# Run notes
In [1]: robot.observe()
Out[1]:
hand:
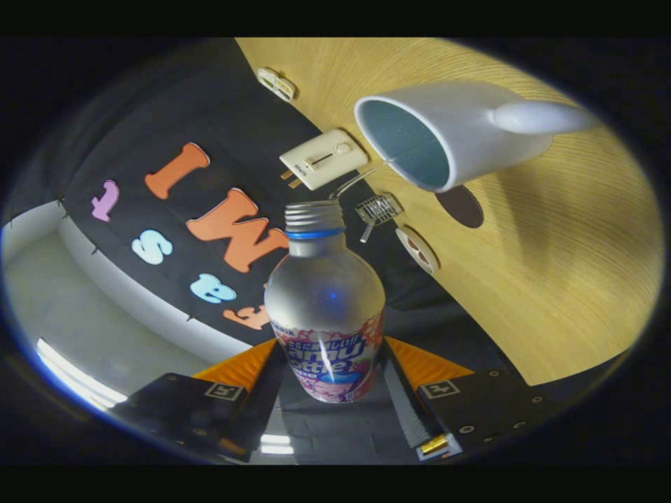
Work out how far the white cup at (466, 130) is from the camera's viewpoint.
0.073 metres
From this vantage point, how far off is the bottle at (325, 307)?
0.101 metres
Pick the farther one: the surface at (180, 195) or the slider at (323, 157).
The surface at (180, 195)
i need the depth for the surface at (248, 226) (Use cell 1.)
0.875 metres
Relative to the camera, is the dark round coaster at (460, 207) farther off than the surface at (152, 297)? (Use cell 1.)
Nope
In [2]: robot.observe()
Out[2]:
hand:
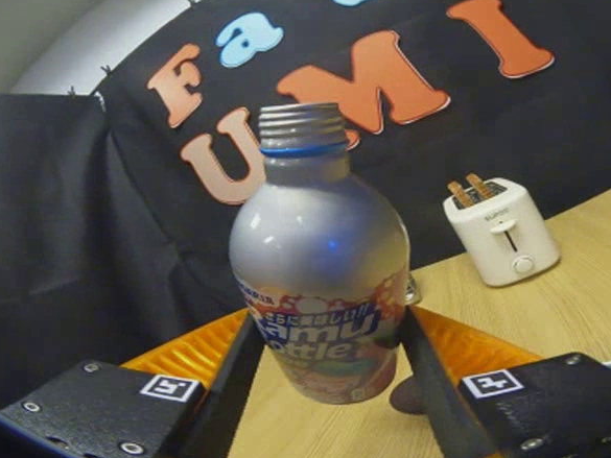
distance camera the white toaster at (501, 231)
0.406 metres
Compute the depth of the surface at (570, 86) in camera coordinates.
0.549 metres
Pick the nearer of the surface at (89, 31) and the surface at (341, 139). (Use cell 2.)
The surface at (341, 139)
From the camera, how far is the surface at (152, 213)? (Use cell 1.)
0.723 metres
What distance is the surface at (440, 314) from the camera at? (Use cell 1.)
1.210 metres
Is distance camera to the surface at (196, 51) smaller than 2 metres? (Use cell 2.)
Yep
